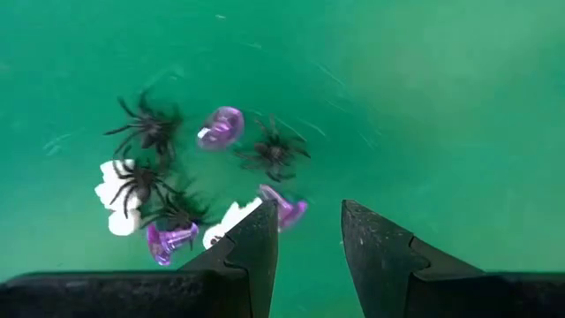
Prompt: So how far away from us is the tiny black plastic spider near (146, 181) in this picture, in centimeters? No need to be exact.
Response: 13 cm from the camera.

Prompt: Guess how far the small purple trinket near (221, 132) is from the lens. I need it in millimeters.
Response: That's 132 mm.

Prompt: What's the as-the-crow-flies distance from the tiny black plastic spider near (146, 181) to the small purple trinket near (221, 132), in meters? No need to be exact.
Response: Estimated: 0.04 m.

